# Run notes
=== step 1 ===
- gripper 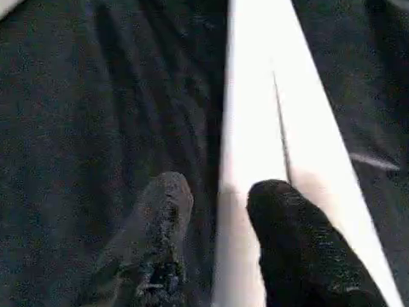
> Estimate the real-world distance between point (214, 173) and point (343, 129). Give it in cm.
10.4 cm
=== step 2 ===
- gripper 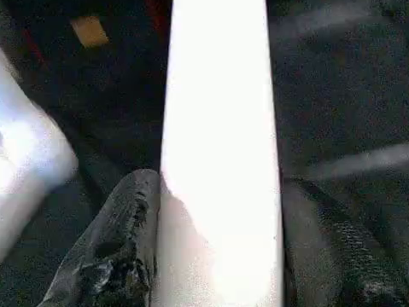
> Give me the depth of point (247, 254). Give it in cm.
9.1 cm
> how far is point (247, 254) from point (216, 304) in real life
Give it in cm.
1.6 cm
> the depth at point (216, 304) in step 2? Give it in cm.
8.6 cm
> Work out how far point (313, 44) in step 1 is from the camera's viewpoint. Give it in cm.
30.2 cm
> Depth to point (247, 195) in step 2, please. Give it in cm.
9.8 cm
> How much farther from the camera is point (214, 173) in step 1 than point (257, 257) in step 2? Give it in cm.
11.3 cm
